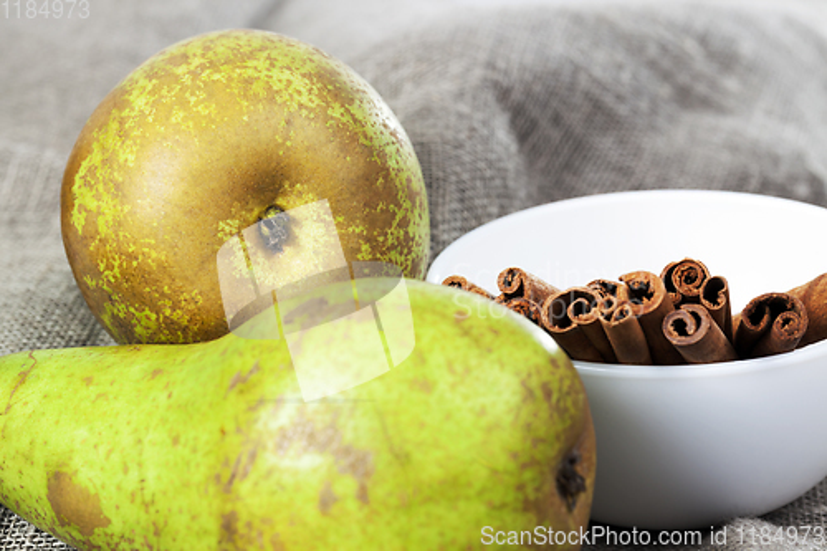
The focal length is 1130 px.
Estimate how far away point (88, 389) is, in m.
0.22
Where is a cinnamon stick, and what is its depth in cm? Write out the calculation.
Position in the image: (652, 313)
Opposite edges: (639, 272), (669, 364)
Span in the image = √((669 − 639)² + (364 − 272)²) = 97 px
Real span ≈ 2.0 cm
Distance from the camera = focal length × real span ÷ span in the image = 1130 × 2.0 ÷ 97 = 23.3 cm
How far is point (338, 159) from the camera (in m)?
0.24
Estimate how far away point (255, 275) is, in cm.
23.4
